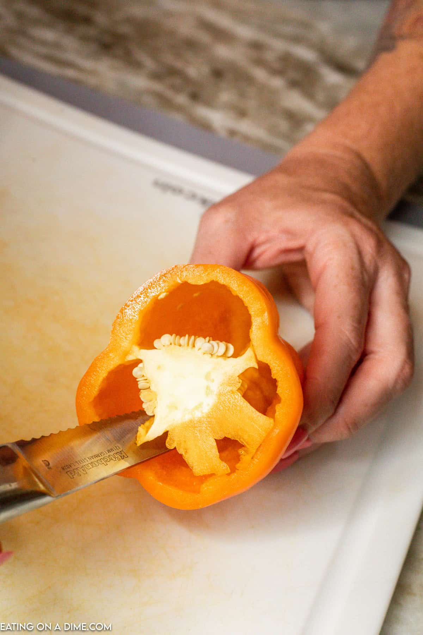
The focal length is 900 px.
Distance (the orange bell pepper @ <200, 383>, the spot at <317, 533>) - 7.9 cm.
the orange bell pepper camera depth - 32.3 cm.
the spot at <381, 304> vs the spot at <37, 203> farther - The spot at <37, 203>.
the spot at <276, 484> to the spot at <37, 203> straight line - 18.9 cm.
